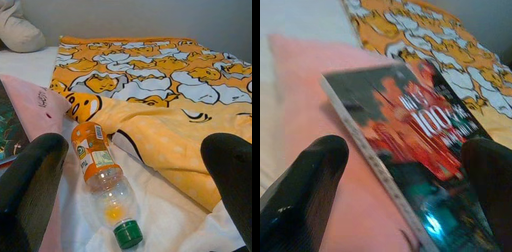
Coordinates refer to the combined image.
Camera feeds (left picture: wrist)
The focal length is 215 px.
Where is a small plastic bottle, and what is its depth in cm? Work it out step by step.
Pixel: (103, 181)
Edge pixels: (90, 192), (125, 177)
Size in the image = √((125 - 90)² + (192 - 177)²) = 38 px
Actual size ≈ 5.2 cm
Distance = focal length · actual size / size in the image = 215 · 5.2 / 38 = 29.4 cm
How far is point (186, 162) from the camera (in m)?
0.284
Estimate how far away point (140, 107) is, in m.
0.436
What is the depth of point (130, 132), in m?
0.358
